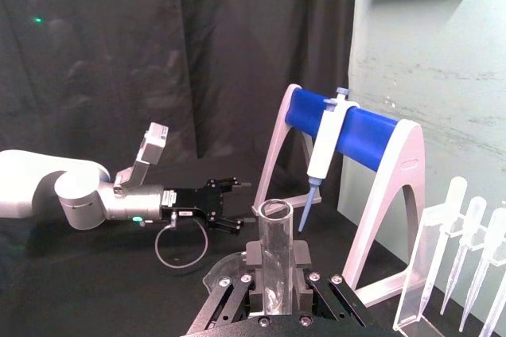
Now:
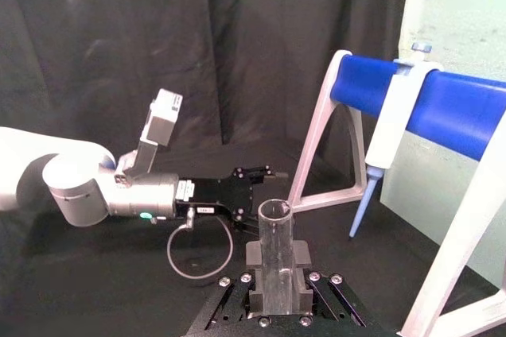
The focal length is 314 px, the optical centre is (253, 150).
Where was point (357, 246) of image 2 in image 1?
[308, 241]
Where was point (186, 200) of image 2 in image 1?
[170, 206]
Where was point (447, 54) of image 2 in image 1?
[386, 81]
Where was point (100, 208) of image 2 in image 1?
[99, 214]
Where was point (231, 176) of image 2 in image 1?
[206, 186]
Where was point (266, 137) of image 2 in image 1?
[237, 151]
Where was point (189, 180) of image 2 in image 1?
[172, 190]
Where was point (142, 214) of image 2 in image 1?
[134, 218]
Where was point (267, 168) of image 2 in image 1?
[234, 179]
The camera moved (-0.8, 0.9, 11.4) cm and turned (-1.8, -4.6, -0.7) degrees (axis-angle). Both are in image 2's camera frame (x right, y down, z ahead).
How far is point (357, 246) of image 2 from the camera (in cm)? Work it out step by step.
Same point in image 1: (308, 241)
Lens distortion: small
Without the rotation = (308, 241) rotated by (1.8, 4.6, 0.7) degrees = (333, 233)
Disparity in x = 333 − 357 = -24 px
Pixels from centre = 333 − 253 = 80 px
Depth = (focal length × move right − pixels from centre × move ahead) ÷ disparity = (314 × (-0.8) − 80 × 11.4) ÷ (-24) = (-251.2 − 912) ÷ (-24) = -1163.2 ÷ (-24) = 48.5 cm
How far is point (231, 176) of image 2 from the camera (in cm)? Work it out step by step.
Same point in image 1: (206, 186)
Lens distortion: small
Without the rotation = (206, 186) rotated by (1.8, 4.6, 0.7) degrees = (231, 175)
Disparity in y = 175 − 176 = -1 px, too small to triangulate
Depth by eye ≈ 42.4 cm
